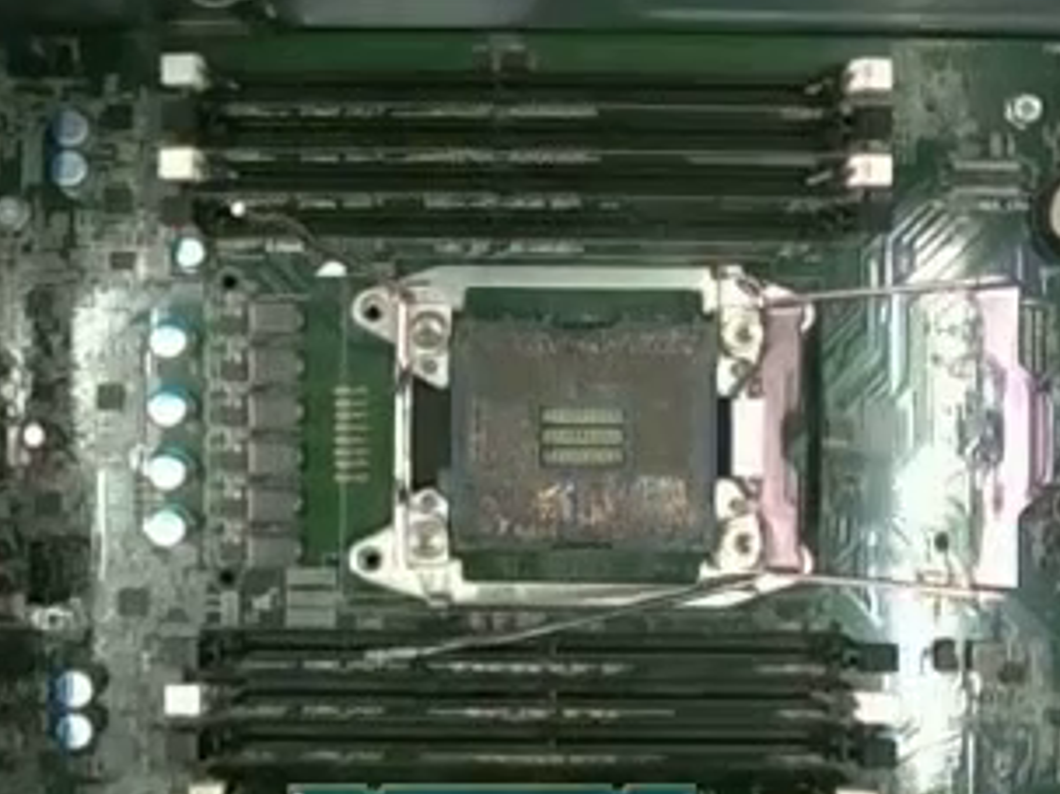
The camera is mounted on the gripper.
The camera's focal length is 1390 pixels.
Estimate the camera's range to the cpu socket located at [592, 417]. Answer: 0.31 metres
Would a ruler show the cpu socket located at [592, 417] as wider than 0.06 metres? Answer yes or no. Answer: yes
